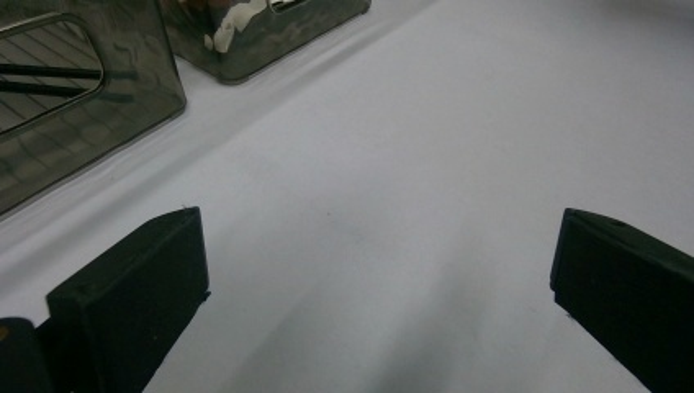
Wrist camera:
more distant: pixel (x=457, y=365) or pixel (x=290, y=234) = Pixel (x=290, y=234)
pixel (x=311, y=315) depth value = 12.7 cm
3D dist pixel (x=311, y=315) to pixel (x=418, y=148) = 10.3 cm
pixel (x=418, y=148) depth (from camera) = 18.7 cm
